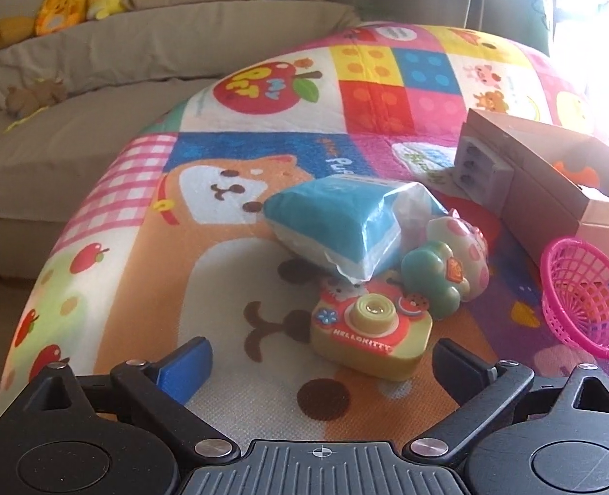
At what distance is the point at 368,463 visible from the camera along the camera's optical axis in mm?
55

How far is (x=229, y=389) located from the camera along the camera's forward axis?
0.15 meters

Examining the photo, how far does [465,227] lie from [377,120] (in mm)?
302

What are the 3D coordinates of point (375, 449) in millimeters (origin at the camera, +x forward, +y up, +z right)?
(59, -37, 13)

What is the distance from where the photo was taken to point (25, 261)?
78.6 centimetres

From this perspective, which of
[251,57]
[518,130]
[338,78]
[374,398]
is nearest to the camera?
[374,398]

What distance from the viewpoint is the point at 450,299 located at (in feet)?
0.55

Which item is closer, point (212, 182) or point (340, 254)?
point (340, 254)

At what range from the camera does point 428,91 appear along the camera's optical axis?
482 millimetres

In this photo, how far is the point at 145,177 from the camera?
305 mm

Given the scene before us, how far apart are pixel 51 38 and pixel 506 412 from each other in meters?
1.62

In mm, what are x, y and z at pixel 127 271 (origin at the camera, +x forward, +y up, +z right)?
(206, -14, -109)

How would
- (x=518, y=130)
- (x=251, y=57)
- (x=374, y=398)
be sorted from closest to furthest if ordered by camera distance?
(x=374, y=398)
(x=518, y=130)
(x=251, y=57)

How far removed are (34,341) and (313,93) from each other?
411 mm

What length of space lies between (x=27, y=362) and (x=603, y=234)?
14.49 inches

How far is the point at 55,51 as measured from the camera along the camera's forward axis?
101.0cm

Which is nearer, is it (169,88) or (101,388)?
(101,388)

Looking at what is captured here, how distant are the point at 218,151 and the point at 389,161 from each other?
0.18 metres

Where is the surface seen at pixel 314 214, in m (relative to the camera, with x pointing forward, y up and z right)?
(0.179, 0.016, 0.005)

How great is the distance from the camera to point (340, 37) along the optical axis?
532 millimetres

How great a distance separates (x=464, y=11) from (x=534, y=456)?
1.01 meters

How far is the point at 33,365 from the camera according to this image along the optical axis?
15.2cm

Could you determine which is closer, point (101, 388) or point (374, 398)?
point (101, 388)
